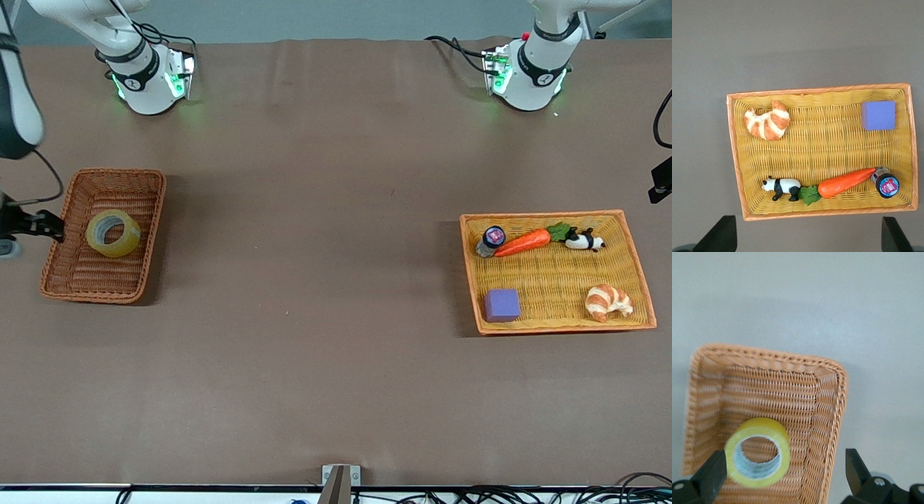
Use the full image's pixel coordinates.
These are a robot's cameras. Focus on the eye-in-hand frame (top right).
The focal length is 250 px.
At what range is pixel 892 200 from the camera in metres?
0.543

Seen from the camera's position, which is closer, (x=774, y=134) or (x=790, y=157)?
(x=774, y=134)

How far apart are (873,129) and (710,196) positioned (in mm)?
428

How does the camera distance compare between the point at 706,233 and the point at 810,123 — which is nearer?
the point at 810,123

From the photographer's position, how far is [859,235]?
0.599 meters

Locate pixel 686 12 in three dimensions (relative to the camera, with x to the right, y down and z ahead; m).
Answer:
(-0.254, -0.260, 0.608)

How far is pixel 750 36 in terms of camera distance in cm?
59.8

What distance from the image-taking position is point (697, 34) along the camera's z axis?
1.997ft

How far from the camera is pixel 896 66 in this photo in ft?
1.867

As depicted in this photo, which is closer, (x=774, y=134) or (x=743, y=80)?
(x=774, y=134)

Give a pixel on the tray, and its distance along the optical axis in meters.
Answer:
[823,91], 0.529 meters

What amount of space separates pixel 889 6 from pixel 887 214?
500 millimetres

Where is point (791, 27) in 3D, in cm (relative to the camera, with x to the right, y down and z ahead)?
(-1.3, -22.7, 58.7)

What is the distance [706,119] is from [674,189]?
194 millimetres

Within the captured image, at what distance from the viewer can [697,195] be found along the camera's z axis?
24.86 inches

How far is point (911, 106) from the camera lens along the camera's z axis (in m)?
0.509

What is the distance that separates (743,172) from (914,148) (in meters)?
0.383

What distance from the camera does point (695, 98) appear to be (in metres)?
0.618
